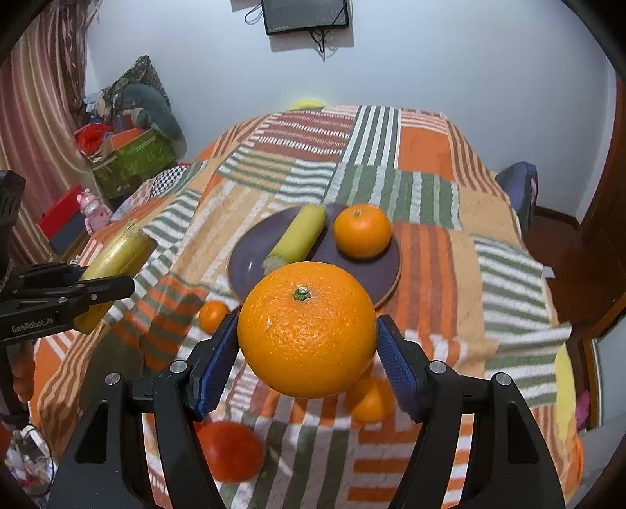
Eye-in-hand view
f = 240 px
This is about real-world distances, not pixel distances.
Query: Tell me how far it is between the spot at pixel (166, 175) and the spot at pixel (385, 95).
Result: 107.5 centimetres
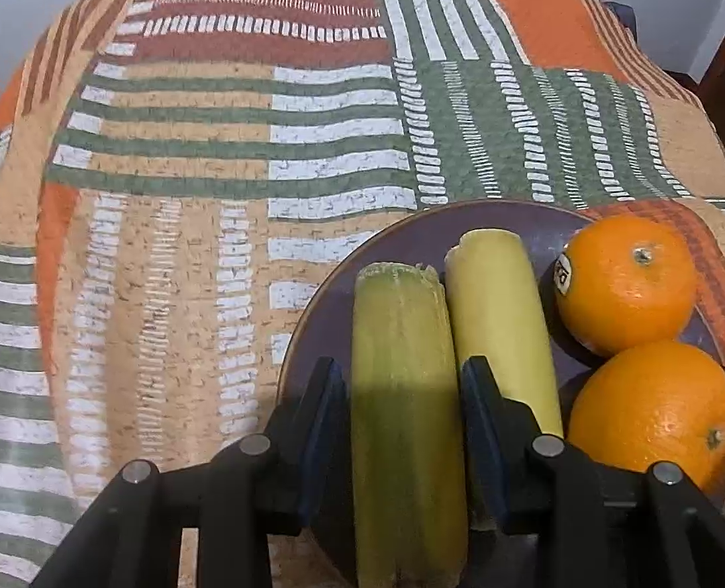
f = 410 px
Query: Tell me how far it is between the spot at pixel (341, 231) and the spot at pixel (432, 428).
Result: 10.8 centimetres
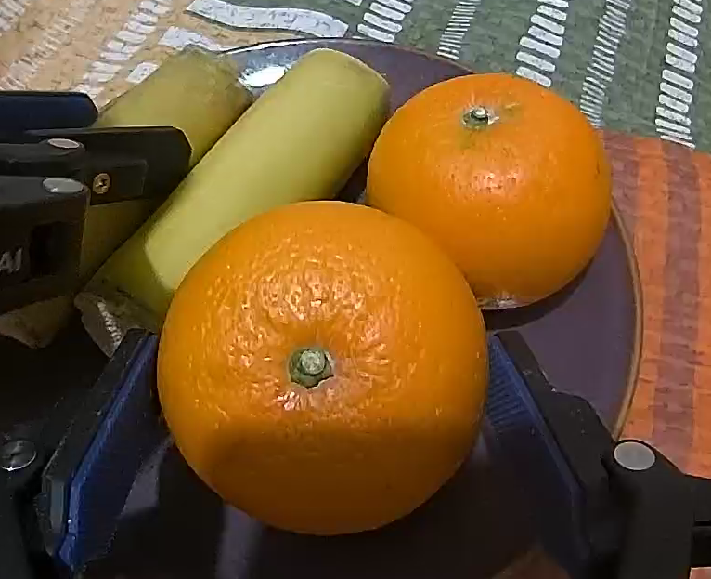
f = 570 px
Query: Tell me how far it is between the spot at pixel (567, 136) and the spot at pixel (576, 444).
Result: 7.6 centimetres
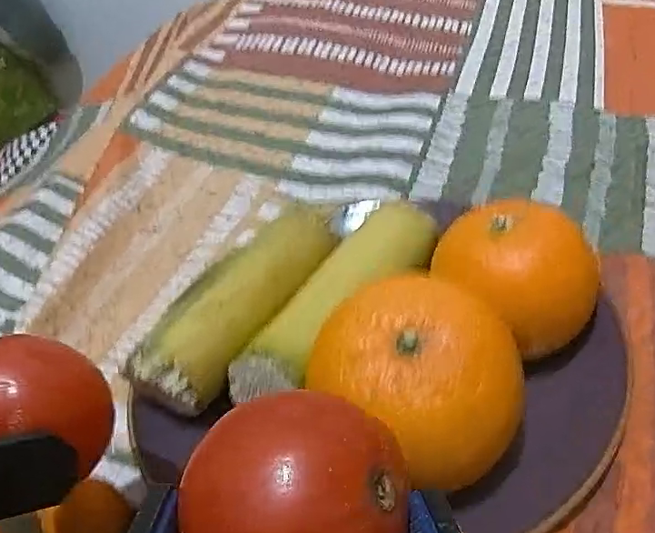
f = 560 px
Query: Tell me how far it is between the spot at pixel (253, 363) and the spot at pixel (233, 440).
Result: 8.7 centimetres
